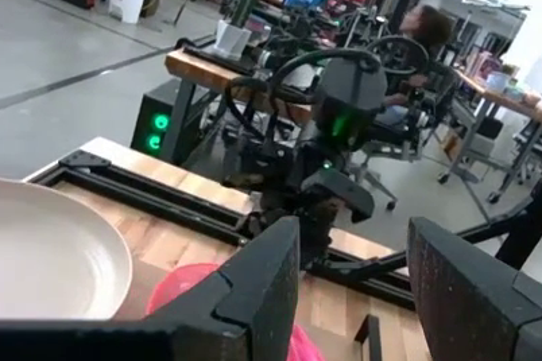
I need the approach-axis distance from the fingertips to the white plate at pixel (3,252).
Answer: Approx. 20.0 centimetres
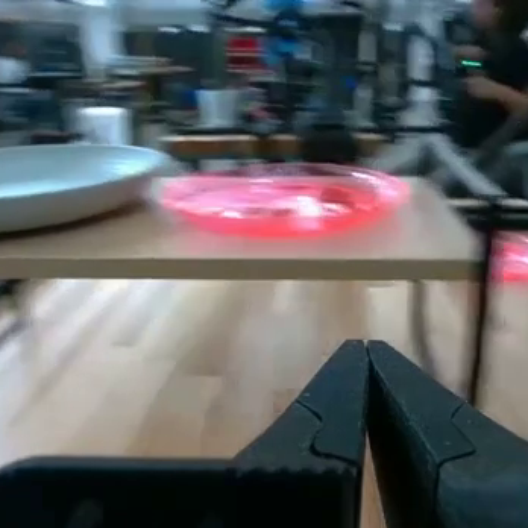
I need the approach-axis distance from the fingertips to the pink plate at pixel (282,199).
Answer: Approx. 22.7 centimetres
